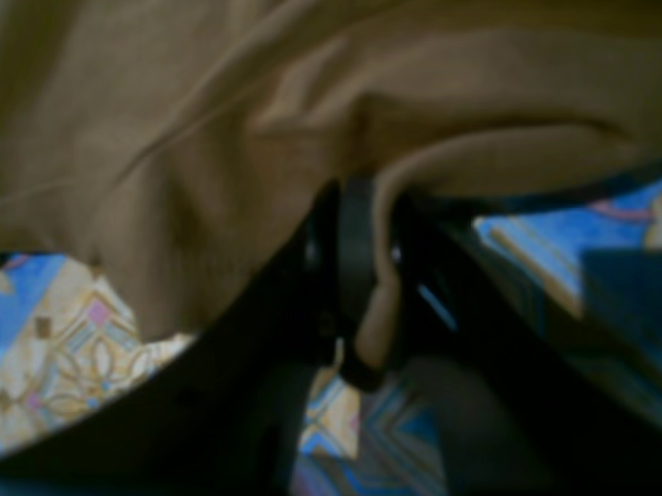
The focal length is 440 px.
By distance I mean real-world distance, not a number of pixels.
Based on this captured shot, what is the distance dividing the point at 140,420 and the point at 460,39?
0.097 metres

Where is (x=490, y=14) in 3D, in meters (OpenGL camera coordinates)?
(0.037, 0.053, -0.096)

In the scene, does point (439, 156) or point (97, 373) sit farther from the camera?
point (97, 373)

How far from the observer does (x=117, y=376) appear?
15.1 centimetres

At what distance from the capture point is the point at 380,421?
0.114 m

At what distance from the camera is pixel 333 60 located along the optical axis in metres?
0.109

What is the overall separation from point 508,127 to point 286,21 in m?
0.061

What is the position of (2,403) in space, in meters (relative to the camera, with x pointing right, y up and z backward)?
(-0.122, -0.058, -0.175)

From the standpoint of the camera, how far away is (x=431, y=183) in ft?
0.321

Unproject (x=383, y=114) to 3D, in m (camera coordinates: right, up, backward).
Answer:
(0.013, 0.032, -0.103)

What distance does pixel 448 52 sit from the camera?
98mm

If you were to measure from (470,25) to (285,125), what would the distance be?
2.00 inches

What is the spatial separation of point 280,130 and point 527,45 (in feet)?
0.204

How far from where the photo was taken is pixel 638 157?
0.085 metres

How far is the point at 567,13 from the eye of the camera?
90 millimetres

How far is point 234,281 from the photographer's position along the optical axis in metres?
0.126

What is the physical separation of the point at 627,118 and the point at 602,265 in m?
0.032

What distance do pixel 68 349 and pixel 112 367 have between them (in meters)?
0.021

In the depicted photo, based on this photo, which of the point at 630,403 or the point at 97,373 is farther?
the point at 97,373

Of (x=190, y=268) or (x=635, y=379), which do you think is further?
(x=190, y=268)

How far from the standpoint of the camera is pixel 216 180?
0.407 ft
